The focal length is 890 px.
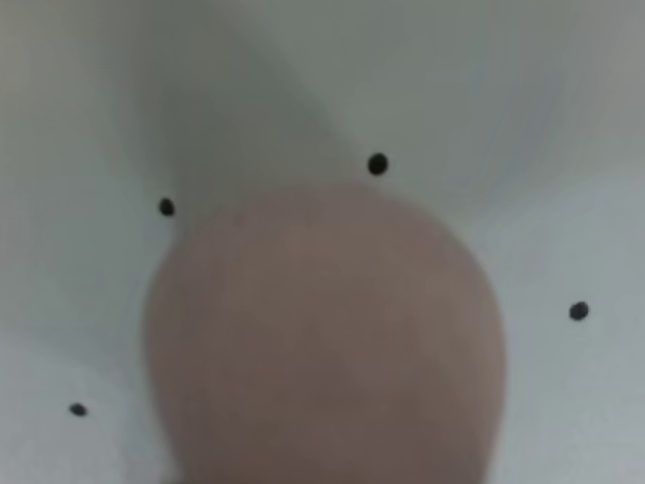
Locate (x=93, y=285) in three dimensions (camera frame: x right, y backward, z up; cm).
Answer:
(-3.3, -12.6, -0.6)

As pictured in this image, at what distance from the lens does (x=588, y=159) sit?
4.79 inches

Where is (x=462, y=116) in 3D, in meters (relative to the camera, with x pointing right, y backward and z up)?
(0.019, -0.119, 0.017)

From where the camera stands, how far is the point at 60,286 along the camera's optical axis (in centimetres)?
12.5

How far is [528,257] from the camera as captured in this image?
0.12m

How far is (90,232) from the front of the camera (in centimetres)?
12.3

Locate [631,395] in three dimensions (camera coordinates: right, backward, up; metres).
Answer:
(0.044, -0.131, -0.022)

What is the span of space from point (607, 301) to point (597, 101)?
0.092 ft

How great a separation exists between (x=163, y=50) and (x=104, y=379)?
0.159ft

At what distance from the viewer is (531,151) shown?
12.1cm

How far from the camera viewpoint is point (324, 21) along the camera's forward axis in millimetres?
114

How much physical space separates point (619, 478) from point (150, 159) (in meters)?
0.08

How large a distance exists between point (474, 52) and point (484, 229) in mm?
24

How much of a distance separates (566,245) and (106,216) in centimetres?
6.4

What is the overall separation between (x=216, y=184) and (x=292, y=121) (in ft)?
0.04

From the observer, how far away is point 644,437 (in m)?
0.13

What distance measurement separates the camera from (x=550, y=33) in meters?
0.12

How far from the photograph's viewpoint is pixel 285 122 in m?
0.12
